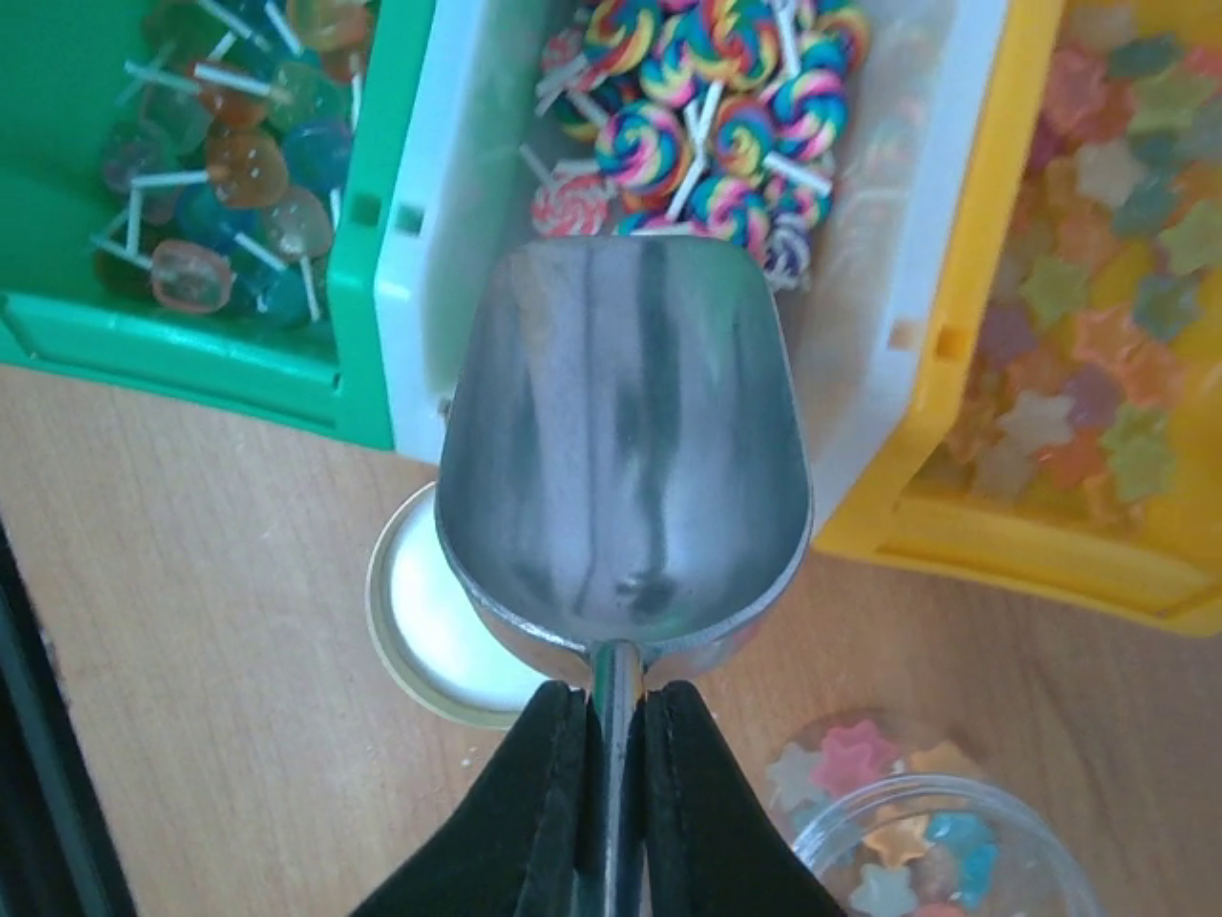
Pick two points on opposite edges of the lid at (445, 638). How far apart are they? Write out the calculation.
Actual size: about 7.4 cm
Edges: (384, 532), (498, 728)
Apparent size = sqrt((498 - 384)^2 + (728 - 532)^2) = 227 px
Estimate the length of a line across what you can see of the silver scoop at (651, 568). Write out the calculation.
Actual size: about 4.6 cm
Edges: (469, 593), (804, 549)
Apparent size = sqrt((804 - 469)^2 + (593 - 549)^2) = 338 px
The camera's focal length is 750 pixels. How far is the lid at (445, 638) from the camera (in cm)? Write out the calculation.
Distance from the camera = focal length * actual size / apparent size = 750 * 7.4 / 227 = 24.4 cm
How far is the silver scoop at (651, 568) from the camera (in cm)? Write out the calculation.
Distance from the camera = focal length * actual size / apparent size = 750 * 4.6 / 338 = 10.2 cm
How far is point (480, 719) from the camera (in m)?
0.244
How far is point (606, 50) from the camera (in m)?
0.213
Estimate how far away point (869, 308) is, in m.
0.181
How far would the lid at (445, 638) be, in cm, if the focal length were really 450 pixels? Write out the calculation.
Distance from the camera = focal length * actual size / apparent size = 450 * 7.4 / 227 = 14.7 cm
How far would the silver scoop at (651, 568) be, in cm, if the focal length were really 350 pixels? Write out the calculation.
Distance from the camera = focal length * actual size / apparent size = 350 * 4.6 / 338 = 4.8 cm
